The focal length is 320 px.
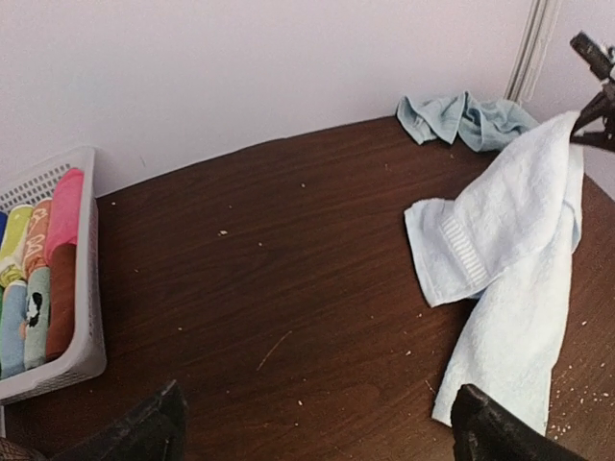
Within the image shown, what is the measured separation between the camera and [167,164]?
1.609 ft

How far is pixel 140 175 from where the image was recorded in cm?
47.8

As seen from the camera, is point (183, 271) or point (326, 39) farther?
point (326, 39)

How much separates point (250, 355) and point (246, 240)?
153mm

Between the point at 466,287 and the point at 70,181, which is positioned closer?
the point at 466,287

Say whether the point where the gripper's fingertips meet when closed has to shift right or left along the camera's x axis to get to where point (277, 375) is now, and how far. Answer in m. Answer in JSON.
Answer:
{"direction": "left", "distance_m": 0.039}

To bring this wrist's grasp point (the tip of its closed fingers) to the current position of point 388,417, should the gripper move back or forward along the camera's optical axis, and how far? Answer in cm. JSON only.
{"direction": "forward", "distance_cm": 17.7}

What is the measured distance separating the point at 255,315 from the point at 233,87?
1.119 feet

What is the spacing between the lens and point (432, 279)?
36.4cm

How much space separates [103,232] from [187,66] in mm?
274

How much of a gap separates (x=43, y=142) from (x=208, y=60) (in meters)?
0.28

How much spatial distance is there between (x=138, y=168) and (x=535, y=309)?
0.59 metres

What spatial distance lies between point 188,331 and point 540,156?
1.461 ft

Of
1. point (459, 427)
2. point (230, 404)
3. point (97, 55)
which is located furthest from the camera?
point (97, 55)

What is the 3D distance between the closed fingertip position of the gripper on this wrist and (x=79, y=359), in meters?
0.23

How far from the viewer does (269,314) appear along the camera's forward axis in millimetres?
341

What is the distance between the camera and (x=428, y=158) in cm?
52.7

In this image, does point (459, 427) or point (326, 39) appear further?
point (326, 39)

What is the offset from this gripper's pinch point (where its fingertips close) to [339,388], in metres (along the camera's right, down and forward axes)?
(0.022, 0.091, 0.197)

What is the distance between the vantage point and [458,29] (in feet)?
1.69

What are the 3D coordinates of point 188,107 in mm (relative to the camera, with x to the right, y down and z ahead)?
(-195, -203, 440)

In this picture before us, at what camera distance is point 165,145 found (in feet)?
1.53

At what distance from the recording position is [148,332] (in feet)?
1.05

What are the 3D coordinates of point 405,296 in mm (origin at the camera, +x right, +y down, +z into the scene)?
(102, 64, 357)

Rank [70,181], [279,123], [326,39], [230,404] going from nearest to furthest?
1. [230,404]
2. [70,181]
3. [326,39]
4. [279,123]

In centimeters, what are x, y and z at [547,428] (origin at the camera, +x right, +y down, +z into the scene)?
(24.9, 20.3, 24.5)

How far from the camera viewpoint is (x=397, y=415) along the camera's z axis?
0.27m
